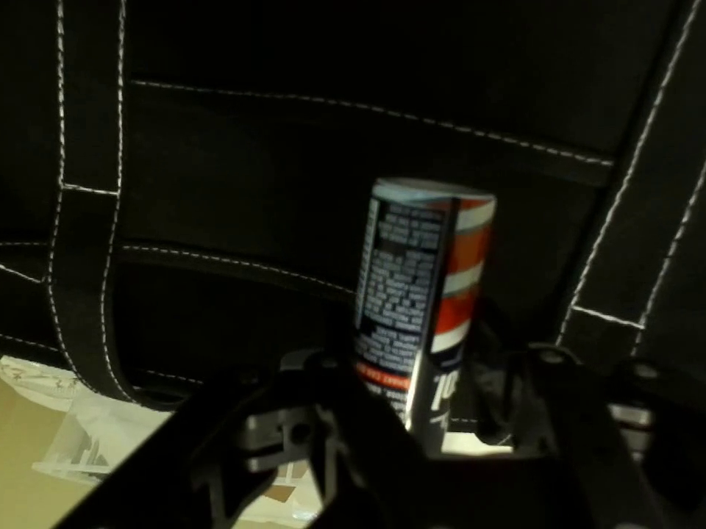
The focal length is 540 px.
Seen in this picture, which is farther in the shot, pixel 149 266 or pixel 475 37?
pixel 149 266

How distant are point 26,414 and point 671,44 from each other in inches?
77.98

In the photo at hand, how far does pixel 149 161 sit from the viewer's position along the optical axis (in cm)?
21.7

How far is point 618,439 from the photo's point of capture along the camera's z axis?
94mm

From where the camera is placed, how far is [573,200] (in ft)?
0.676

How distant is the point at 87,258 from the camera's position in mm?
231

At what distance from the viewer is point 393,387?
16.1 centimetres

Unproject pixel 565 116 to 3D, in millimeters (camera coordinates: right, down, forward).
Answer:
(73, -51, 194)

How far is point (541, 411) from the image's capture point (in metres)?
0.107

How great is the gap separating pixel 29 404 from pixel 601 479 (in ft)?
6.610

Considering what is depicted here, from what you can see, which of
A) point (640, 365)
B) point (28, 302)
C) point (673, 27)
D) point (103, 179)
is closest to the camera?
point (640, 365)

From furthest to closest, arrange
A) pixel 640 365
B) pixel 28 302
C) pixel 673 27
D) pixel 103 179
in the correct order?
pixel 28 302, pixel 103 179, pixel 673 27, pixel 640 365

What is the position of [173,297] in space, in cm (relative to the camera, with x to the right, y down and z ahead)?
(-8.4, 1.6, 24.7)

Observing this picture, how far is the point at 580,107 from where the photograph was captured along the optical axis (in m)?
0.193

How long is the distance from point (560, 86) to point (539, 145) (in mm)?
20

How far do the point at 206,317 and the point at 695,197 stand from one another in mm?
202

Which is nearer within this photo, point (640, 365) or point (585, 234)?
point (640, 365)

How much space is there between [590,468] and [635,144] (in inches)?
5.71

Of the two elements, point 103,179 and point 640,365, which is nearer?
point 640,365

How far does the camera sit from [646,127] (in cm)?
19.3

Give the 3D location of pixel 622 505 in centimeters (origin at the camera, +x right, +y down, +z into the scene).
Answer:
(3.7, 3.3, 7.6)

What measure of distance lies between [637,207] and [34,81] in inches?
9.22

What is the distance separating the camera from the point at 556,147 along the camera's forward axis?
19.6 centimetres
